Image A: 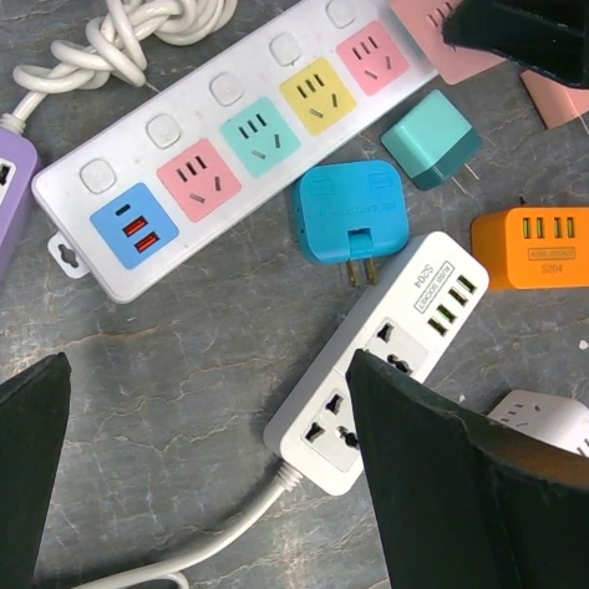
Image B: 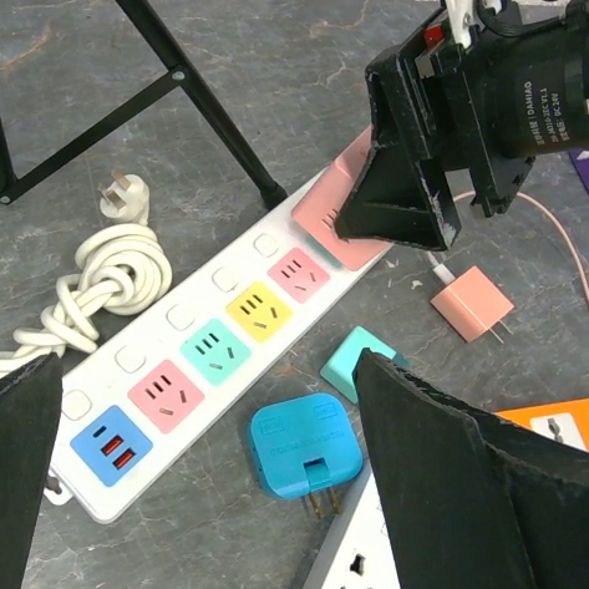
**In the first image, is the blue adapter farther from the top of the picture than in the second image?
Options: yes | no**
no

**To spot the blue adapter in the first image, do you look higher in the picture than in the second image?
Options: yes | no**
yes

